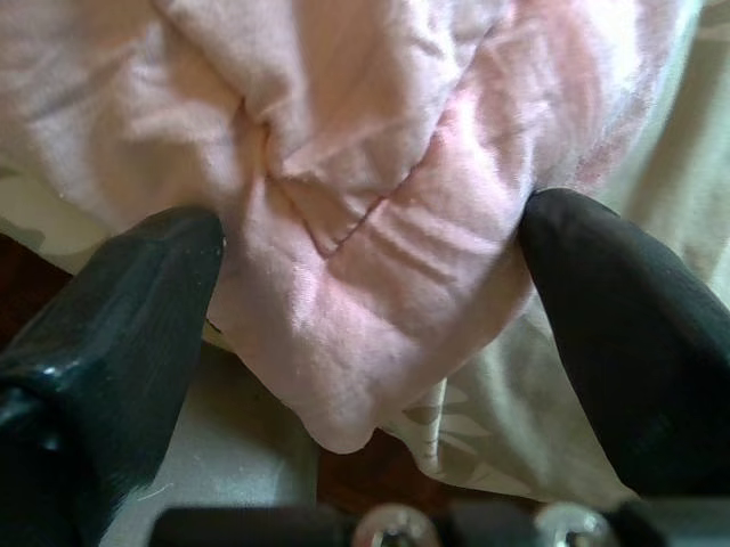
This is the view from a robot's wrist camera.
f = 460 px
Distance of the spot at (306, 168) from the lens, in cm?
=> 9.0 cm
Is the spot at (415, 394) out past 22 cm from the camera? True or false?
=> False
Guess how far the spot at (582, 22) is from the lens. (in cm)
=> 8.8 cm
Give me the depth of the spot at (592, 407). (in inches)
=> 2.9 in
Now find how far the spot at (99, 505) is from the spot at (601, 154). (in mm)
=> 114 mm
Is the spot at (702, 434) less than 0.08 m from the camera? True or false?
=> True
